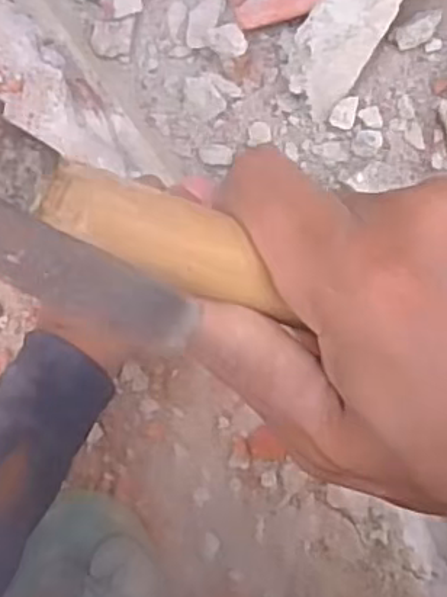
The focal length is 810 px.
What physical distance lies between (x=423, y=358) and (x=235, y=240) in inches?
2.04

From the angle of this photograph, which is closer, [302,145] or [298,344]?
[298,344]

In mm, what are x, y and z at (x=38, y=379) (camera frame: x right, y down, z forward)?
(-85, 37, 387)

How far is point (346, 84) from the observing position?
0.595m

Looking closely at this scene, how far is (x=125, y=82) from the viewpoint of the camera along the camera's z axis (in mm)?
638

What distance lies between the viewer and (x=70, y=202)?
0.168 m

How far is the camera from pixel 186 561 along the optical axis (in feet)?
1.637

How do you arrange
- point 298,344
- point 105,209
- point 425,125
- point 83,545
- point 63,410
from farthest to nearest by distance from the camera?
point 425,125
point 83,545
point 63,410
point 298,344
point 105,209

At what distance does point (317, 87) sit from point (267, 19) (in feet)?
0.227

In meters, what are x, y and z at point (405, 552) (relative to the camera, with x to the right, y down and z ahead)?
(0.108, 0.148, 0.484)

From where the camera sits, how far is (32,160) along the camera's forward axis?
160mm

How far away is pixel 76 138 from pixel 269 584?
291mm

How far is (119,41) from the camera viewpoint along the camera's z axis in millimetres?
627

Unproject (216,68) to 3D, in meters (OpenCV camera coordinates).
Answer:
(-0.005, -0.183, 0.633)

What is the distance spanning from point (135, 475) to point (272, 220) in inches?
13.52

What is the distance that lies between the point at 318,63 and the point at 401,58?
7.2cm

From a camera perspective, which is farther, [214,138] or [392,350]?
[214,138]

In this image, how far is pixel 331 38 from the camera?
0.578 m

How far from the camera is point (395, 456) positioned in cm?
19.2

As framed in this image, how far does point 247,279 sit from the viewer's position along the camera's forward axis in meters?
0.190

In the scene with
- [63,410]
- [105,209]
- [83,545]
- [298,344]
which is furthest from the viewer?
[83,545]

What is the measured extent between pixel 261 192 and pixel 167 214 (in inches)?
1.01

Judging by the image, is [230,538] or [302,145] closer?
[230,538]
